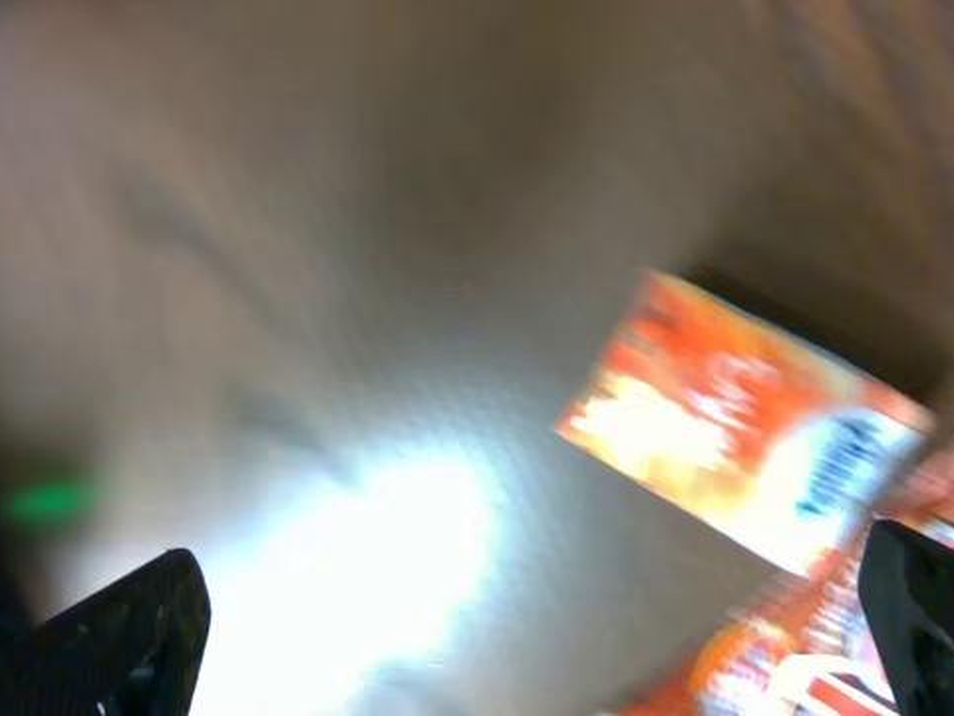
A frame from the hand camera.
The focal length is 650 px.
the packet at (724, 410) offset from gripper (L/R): 2 inches to the right
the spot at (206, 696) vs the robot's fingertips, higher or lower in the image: lower
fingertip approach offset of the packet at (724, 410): 3 inches
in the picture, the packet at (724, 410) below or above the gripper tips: above
